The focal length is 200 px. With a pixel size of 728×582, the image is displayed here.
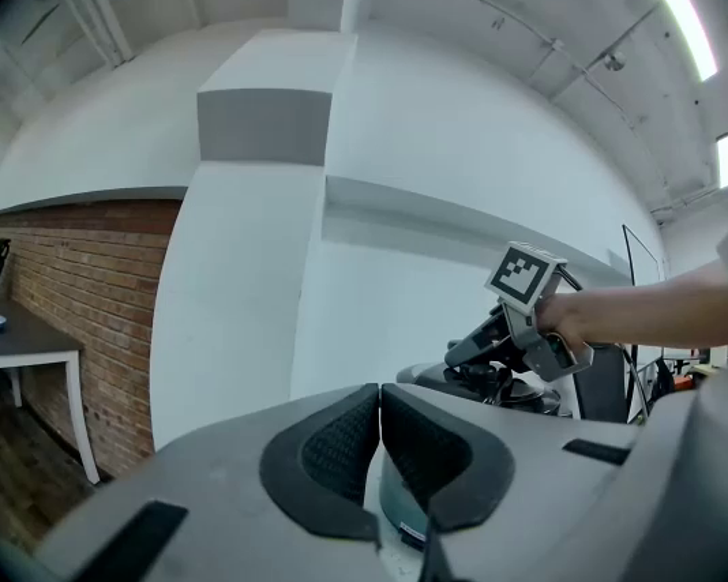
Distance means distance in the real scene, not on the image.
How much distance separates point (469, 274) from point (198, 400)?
959 millimetres

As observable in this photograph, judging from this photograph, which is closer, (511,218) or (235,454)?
(235,454)

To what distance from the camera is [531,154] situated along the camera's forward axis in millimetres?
716

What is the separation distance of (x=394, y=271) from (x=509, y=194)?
1.808ft

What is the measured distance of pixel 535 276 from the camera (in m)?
0.177

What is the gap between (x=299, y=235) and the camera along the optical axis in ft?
1.588

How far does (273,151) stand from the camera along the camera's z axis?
1.570 feet

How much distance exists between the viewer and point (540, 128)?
79.3 centimetres

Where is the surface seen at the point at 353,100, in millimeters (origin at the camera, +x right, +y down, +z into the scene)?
(-45, -690, 579)

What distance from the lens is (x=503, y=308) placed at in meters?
0.202

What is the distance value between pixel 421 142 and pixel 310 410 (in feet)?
2.624

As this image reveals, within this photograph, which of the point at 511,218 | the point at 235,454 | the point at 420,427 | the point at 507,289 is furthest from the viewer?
the point at 511,218

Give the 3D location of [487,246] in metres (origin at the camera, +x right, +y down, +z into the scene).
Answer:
(0.530, -0.192, 0.789)

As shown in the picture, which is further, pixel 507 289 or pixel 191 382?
pixel 191 382

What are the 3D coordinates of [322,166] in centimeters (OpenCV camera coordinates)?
(-11.9, -34.6, 51.7)

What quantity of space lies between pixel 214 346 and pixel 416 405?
1.675 ft

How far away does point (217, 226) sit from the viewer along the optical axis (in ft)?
1.499

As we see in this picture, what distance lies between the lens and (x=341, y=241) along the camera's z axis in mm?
693

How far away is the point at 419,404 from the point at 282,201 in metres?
0.547

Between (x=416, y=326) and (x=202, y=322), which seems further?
(x=416, y=326)

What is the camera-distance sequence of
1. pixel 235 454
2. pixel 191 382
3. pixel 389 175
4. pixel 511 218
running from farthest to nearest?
pixel 511 218 → pixel 389 175 → pixel 191 382 → pixel 235 454

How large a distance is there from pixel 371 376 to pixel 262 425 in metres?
0.638

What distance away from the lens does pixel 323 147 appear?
0.482m
